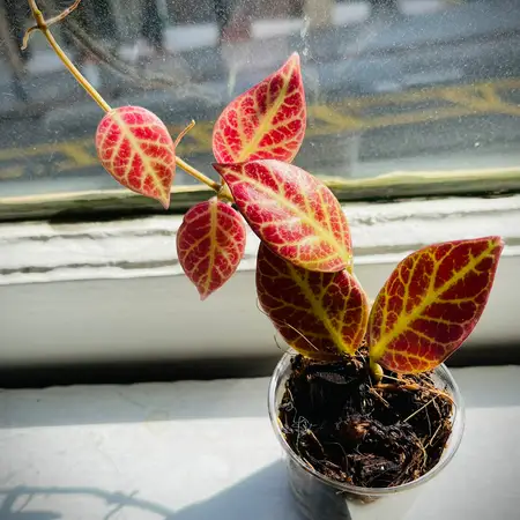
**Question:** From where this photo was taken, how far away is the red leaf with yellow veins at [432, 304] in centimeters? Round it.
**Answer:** 32 cm

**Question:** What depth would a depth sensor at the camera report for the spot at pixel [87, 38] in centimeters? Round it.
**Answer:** 37 cm

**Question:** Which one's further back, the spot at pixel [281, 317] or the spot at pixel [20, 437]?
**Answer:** The spot at pixel [20, 437]

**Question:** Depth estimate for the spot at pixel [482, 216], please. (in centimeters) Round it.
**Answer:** 42 cm

